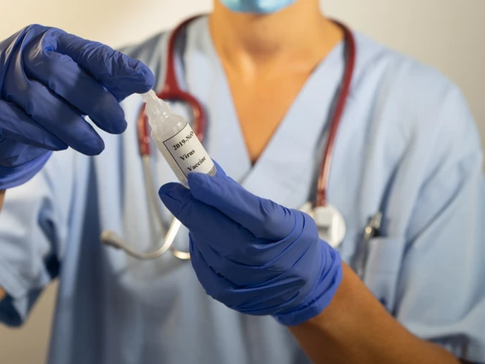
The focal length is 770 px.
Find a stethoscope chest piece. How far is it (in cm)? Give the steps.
Position in the image: (327, 223)
Endpoints: (310, 202), (341, 241)
Size in pixels = √((341 − 310)² + (241 − 202)²) = 50 px
Physical size ≈ 4.4 cm
Depth = focal length × physical size ÷ size in pixels = 770 × 4.4 ÷ 50 = 67.8 cm
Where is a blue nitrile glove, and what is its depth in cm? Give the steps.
Position in the image: (254, 249)
Endpoints: (165, 184), (327, 304)
Size in pixels = √((327 − 165)² + (304 − 184)²) = 202 px
Physical size ≈ 14.7 cm
Depth = focal length × physical size ÷ size in pixels = 770 × 14.7 ÷ 202 = 56.0 cm
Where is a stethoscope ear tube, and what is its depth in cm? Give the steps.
Position in the image: (153, 255)
Endpoints: (102, 242), (189, 254)
Size in pixels = √((189 − 102)² + (254 − 242)²) = 88 px
Physical size ≈ 7.8 cm
Depth = focal length × physical size ÷ size in pixels = 770 × 7.8 ÷ 88 = 68.2 cm
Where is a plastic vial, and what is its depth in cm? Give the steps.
Position in the image: (176, 140)
Endpoints: (144, 93), (211, 175)
Size in pixels = √((211 − 144)² + (175 − 93)²) = 106 px
Physical size ≈ 7.4 cm
Depth = focal length × physical size ÷ size in pixels = 770 × 7.4 ÷ 106 = 53.8 cm
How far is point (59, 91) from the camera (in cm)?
54.9
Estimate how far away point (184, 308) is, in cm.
69.2
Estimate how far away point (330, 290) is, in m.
0.609
